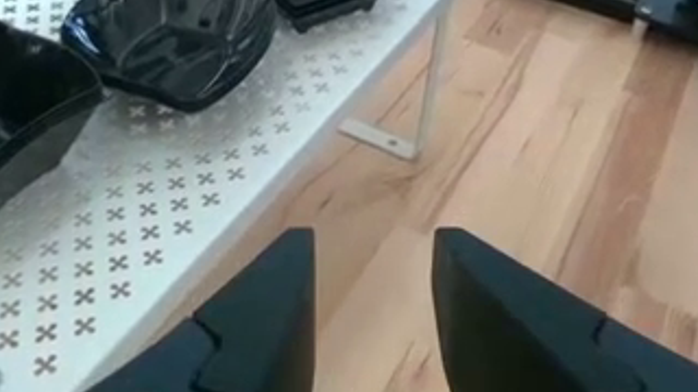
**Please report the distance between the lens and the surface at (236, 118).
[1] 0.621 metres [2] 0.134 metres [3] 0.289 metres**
3

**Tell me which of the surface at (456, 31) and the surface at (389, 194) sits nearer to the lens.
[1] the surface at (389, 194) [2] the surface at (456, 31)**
1

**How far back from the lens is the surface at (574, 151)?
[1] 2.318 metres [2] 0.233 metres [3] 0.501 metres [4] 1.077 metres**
3

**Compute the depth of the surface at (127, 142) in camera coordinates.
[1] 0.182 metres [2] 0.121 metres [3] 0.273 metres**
3

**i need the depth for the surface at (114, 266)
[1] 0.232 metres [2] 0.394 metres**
1

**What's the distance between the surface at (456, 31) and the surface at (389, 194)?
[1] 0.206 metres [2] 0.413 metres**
1

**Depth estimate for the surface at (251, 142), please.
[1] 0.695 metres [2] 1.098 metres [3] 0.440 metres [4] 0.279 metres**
4

